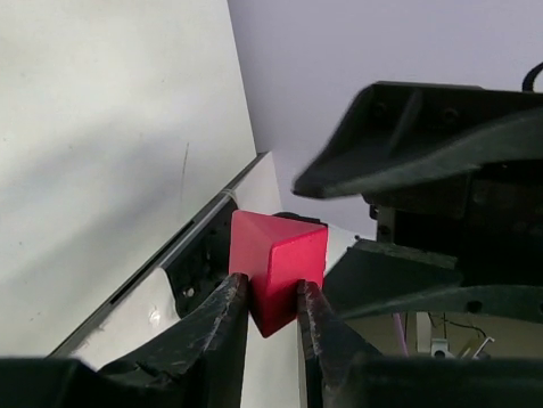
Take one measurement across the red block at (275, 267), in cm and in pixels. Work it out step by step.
Real size ≈ 3.9 cm
Endpoints: (269, 336), (280, 218)
Size in the image = √((280 − 269)² + (336 − 218)²) = 119 px
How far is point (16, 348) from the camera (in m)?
0.316
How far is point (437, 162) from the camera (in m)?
0.161
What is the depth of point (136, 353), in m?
0.084
